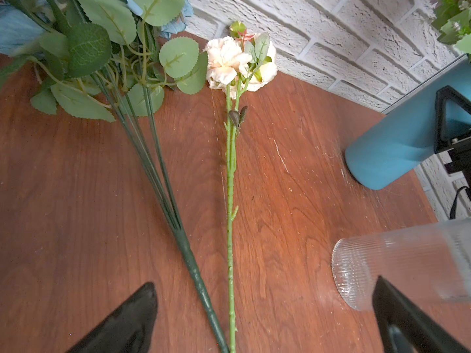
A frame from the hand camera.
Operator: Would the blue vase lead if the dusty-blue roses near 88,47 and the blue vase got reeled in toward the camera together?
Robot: no
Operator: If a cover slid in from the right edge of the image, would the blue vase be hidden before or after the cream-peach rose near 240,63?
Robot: before
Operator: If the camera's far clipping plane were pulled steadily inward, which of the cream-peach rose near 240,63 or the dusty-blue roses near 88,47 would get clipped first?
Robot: the cream-peach rose
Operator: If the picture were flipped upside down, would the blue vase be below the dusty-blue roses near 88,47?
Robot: no
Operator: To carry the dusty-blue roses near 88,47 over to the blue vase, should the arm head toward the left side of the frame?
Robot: no
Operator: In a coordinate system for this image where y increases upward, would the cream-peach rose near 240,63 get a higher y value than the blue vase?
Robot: yes
